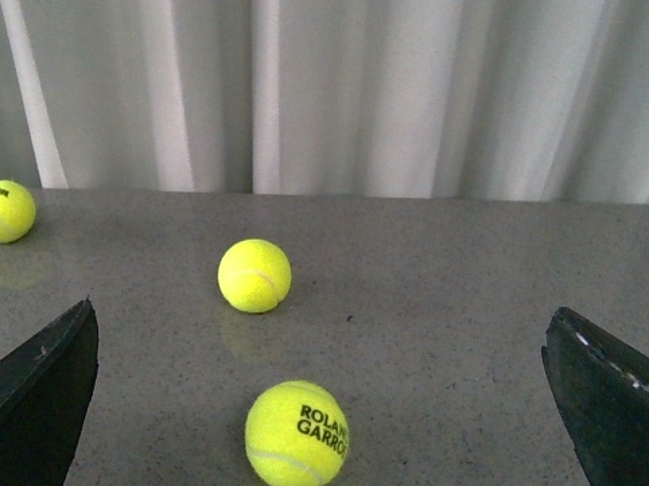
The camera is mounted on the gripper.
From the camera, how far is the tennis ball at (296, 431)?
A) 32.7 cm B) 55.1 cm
A) 32.7 cm
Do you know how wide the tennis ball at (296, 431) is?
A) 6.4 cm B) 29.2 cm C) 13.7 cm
A) 6.4 cm
